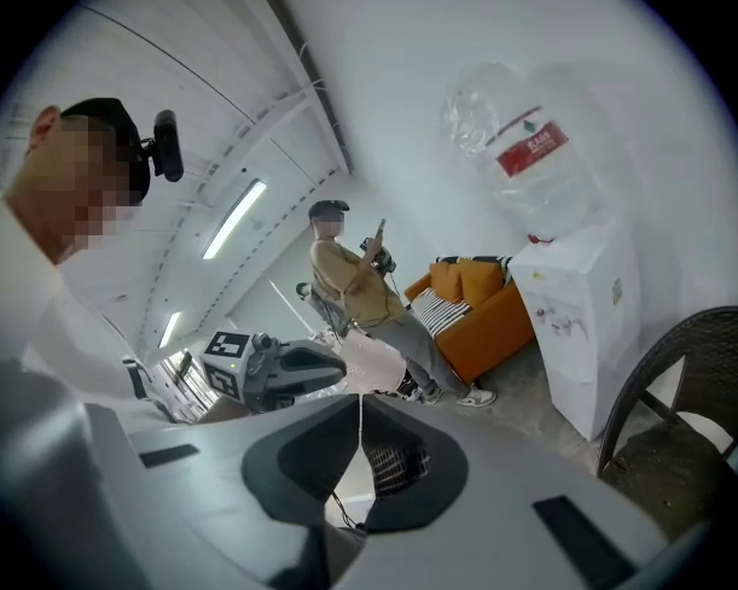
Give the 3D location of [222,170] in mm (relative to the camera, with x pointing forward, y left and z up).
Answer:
(1365, 1493, 1308)

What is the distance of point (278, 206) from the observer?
2.90 metres

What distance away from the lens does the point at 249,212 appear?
2.42m

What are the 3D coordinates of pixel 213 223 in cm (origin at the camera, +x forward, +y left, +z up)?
(192.9, 210.2, 99.4)

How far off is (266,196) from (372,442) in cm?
324.3

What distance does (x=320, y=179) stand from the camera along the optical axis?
3077 mm

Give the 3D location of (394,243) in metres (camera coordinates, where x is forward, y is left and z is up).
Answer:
(3.137, -0.447, 0.916)

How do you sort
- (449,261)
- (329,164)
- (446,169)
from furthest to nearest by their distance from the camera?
1. (329,164)
2. (449,261)
3. (446,169)

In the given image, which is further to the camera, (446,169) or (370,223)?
(370,223)

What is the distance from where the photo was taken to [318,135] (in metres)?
1.99

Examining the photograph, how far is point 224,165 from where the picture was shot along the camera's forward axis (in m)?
1.35

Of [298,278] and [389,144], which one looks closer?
[389,144]

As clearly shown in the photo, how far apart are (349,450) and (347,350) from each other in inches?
6.27

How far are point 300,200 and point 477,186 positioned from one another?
11.002 ft

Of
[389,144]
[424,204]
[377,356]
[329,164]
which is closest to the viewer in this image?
[377,356]

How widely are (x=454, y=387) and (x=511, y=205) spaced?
106.3 centimetres

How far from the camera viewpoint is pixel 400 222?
3.04m

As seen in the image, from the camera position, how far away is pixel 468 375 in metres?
1.01

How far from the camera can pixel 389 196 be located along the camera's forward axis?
8.179 ft

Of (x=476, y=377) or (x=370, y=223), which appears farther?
(x=370, y=223)

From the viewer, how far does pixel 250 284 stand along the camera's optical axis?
374.0 centimetres

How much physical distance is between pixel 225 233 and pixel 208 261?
1.16 metres

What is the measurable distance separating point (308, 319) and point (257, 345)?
12.831 ft
